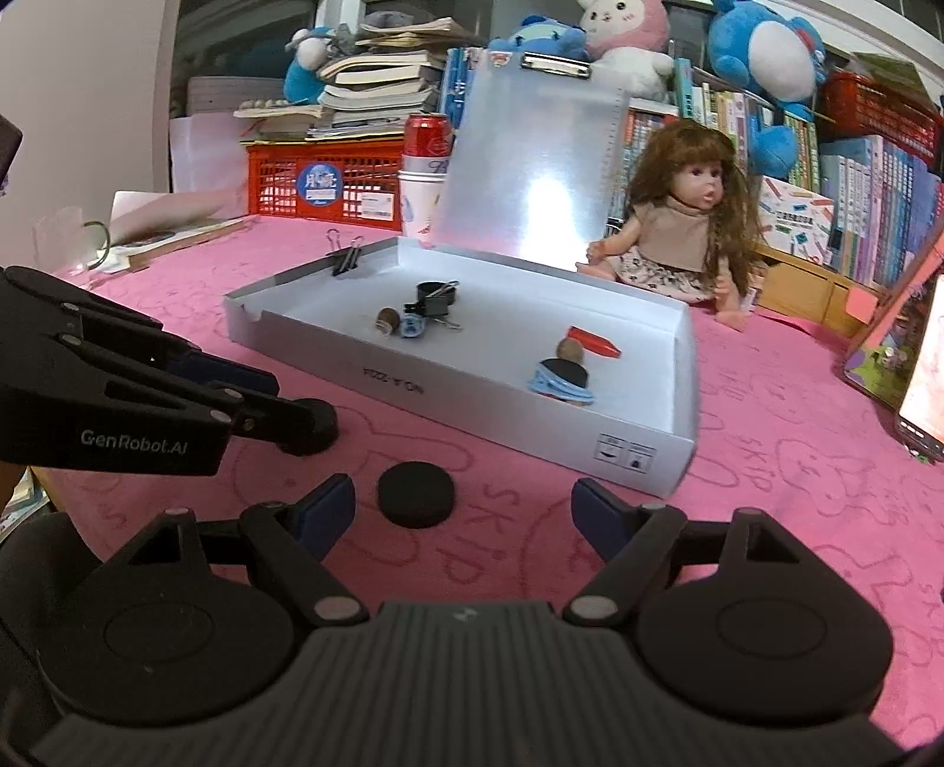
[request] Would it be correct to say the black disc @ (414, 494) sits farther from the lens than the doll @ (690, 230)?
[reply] no
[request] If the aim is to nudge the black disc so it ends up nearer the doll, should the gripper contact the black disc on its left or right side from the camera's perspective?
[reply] left
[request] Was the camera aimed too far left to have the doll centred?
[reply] yes
